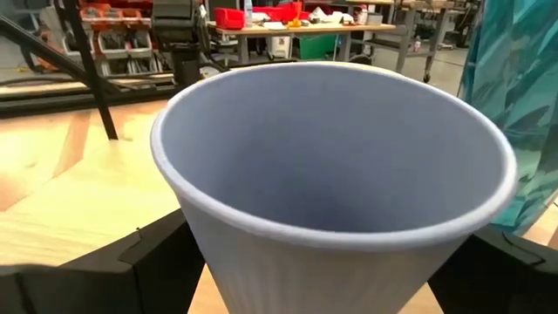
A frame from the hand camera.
please estimate depth for the point at x=260, y=150
Answer in centimeters. Tell me briefly.
The depth at the point at x=260, y=150 is 11.0 cm.
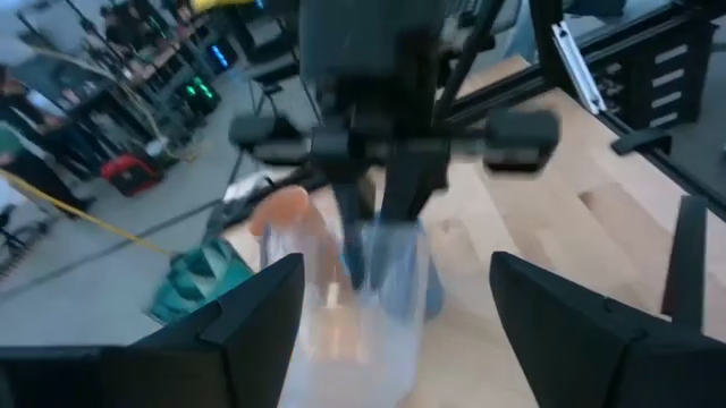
please estimate depth for the point at x=167, y=161
Answer in centimeters. Tell me briefly.
The depth at the point at x=167, y=161 is 403.4 cm.
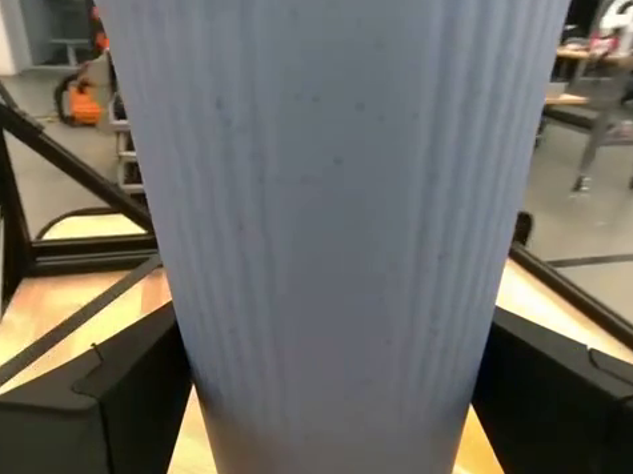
please estimate depth for the point at x=471, y=298
Answer in centimeters. Tell me briefly.
The depth at the point at x=471, y=298 is 6.9 cm.
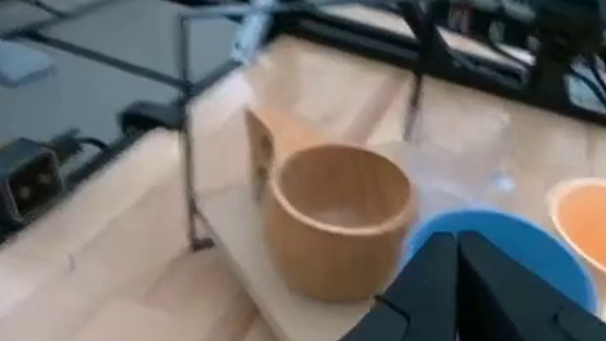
please estimate depth for the point at x=520, y=201
Answer in centimeters. Tell me briefly.
The depth at the point at x=520, y=201 is 49.8 cm.
